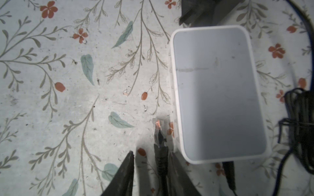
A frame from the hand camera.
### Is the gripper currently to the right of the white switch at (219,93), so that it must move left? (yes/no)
No

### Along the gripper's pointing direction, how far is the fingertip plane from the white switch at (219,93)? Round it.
2 cm

